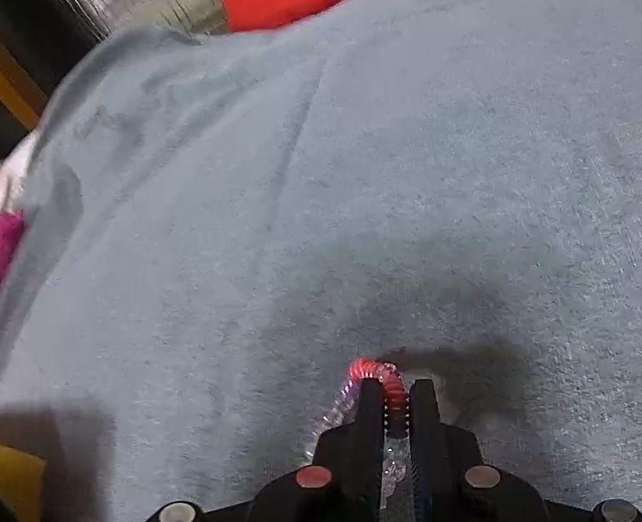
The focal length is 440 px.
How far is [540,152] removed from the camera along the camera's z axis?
0.606 feet

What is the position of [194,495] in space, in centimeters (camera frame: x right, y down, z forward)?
(-5.9, 10.0, 16.8)

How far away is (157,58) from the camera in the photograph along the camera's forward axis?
0.514 metres

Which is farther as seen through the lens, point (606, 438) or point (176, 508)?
point (606, 438)

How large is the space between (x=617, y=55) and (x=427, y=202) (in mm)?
157

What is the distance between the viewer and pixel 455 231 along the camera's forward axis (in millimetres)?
181

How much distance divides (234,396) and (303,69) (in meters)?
0.287

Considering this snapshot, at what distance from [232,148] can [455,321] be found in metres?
0.237

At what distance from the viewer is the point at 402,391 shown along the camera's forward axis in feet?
0.393

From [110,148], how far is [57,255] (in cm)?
13.1

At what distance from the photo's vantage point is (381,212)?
0.686 ft

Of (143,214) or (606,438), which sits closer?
(606,438)

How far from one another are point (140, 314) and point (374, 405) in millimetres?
207

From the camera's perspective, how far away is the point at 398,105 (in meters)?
0.259

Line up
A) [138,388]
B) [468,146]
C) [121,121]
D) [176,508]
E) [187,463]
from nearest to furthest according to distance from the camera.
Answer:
[176,508] < [187,463] < [468,146] < [138,388] < [121,121]

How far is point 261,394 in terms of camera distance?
7.13 inches

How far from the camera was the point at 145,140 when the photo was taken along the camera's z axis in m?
0.441

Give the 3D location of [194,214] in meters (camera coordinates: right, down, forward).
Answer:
(-0.090, -0.033, 0.301)

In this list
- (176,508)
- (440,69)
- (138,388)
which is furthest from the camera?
(440,69)

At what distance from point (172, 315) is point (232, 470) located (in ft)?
0.354

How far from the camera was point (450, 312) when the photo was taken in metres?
0.160

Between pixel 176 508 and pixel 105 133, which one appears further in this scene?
pixel 105 133

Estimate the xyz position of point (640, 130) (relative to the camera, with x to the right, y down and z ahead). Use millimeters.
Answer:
(149, -65, 163)
